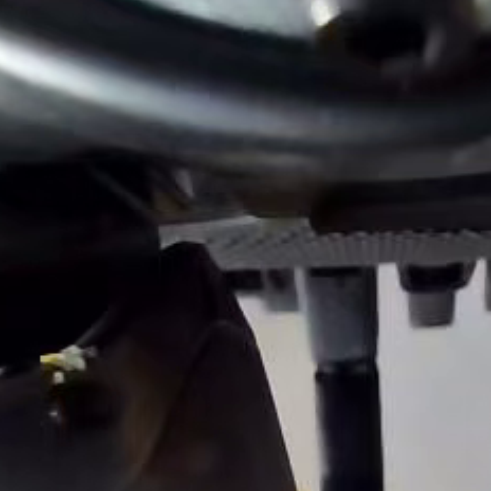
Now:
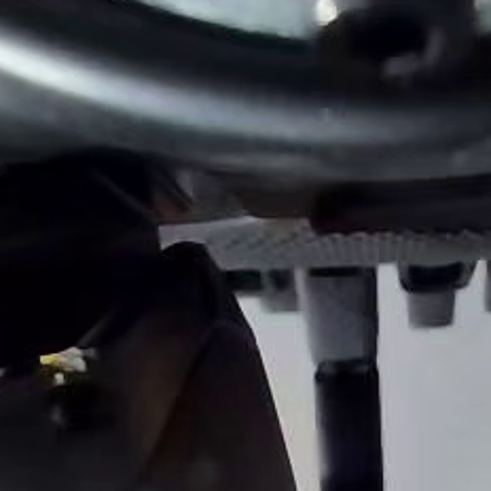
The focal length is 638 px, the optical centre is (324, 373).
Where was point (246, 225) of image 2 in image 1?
on the gripper
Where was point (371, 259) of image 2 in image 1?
on the gripper
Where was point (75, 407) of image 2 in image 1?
on the gripper
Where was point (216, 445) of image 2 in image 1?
on the gripper
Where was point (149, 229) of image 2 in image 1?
on the gripper
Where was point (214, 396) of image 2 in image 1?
on the gripper
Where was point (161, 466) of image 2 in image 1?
on the gripper
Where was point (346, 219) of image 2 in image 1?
on the gripper
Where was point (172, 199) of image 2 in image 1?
on the gripper
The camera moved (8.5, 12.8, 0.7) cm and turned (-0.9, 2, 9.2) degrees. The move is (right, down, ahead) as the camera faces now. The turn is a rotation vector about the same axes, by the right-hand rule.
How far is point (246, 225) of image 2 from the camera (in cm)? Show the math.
Same point in image 1: it moves with the camera, so can't triangulate
Depth by eye ≈ 7.3 cm
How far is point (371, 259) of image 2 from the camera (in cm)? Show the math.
Same point in image 1: it moves with the camera, so can't triangulate
Depth by eye ≈ 8.3 cm
